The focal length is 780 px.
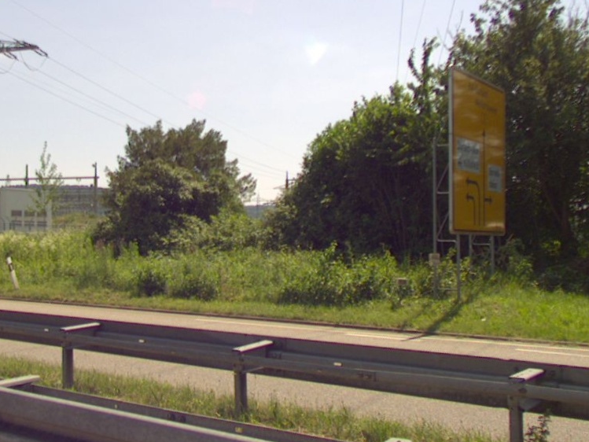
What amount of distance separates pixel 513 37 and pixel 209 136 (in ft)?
49.4

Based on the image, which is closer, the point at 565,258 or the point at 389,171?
the point at 565,258

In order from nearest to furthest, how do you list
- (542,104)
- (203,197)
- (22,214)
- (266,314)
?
(266,314), (542,104), (203,197), (22,214)

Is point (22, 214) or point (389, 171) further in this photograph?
point (22, 214)

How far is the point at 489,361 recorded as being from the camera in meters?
11.7

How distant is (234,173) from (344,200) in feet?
29.5

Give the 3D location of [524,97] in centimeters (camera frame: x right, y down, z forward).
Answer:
(604, -322, 2270)

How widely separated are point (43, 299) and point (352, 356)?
12.3 metres

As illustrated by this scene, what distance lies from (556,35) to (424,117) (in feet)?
13.7

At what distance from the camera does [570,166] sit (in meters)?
24.9

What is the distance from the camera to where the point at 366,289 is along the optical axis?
18.2 metres

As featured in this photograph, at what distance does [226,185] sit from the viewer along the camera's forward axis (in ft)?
106

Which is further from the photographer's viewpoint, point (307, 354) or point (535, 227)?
point (535, 227)

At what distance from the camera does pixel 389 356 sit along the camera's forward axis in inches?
462

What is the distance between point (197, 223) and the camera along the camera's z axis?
30520mm

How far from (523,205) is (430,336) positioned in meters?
11.4

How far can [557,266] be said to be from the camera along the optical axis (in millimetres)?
24796

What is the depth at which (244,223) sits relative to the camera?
2987 centimetres

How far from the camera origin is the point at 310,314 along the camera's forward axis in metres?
17.2

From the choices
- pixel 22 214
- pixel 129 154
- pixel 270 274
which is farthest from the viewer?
pixel 22 214

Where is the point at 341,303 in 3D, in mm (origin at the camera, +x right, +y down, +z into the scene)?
(982, 1796, 18023)

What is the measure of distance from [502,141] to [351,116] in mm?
7223

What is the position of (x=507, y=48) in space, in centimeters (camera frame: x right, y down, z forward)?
(596, -484, 2418)
